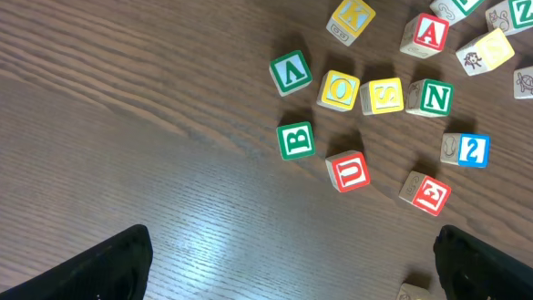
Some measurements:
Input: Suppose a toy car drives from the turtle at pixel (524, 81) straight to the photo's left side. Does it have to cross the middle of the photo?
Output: Yes
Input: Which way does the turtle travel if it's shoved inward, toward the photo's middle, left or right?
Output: Left
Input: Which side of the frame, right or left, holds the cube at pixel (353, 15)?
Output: Right
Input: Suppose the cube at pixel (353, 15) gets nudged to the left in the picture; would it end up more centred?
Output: Yes
